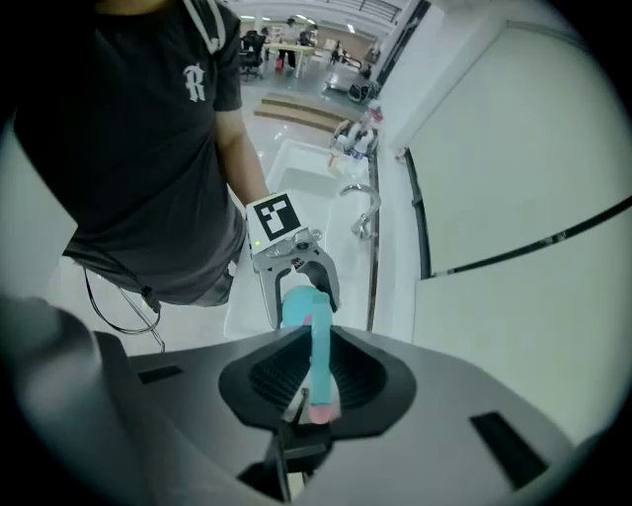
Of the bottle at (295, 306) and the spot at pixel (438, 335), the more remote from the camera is the spot at pixel (438, 335).
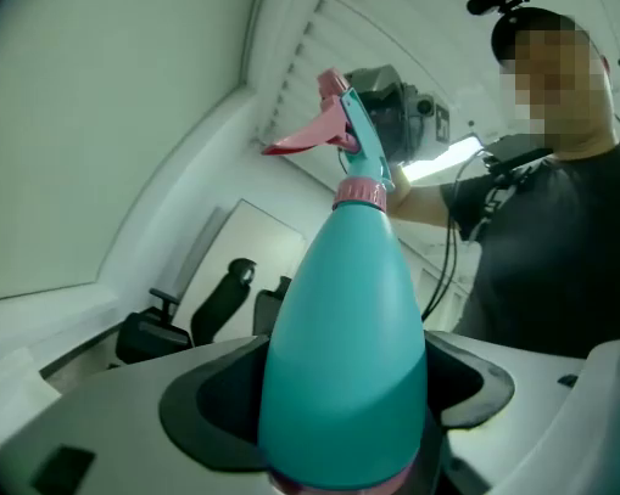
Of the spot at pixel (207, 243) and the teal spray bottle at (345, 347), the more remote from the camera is the spot at pixel (207, 243).
